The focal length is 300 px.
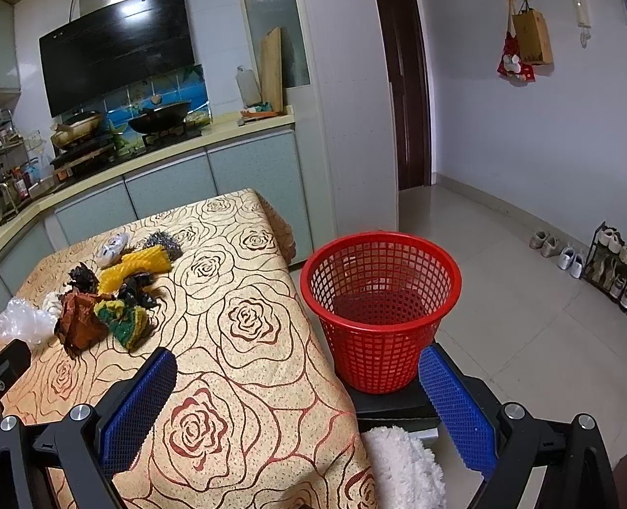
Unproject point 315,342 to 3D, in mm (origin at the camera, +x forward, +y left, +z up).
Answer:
(288, -2, -86)

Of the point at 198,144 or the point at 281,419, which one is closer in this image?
the point at 281,419

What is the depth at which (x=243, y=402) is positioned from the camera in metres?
0.235

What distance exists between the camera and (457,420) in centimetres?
7.5

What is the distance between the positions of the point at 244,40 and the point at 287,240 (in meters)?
1.357

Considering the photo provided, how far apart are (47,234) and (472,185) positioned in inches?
106.61

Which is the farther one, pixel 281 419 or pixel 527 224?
pixel 527 224

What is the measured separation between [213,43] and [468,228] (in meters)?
1.897

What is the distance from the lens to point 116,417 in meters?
0.061

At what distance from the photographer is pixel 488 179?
1.924 metres

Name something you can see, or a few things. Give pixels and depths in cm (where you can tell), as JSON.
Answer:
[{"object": "rack", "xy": [613, 263]}, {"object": "brown paper", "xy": [80, 319], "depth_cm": 28.4}, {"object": "white fluffy fabric", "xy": [398, 483], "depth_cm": 23.4}, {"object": "red mesh basket", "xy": [381, 310]}]

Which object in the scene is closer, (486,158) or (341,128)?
(341,128)

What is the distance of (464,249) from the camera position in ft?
5.113

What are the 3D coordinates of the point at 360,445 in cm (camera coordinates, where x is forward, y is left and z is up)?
(19.8, -3.8, -14.8)

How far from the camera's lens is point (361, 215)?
1.236 meters

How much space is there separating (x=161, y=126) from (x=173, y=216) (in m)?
0.812

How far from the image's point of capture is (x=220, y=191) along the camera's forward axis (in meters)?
1.216

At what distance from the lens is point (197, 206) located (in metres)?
0.668
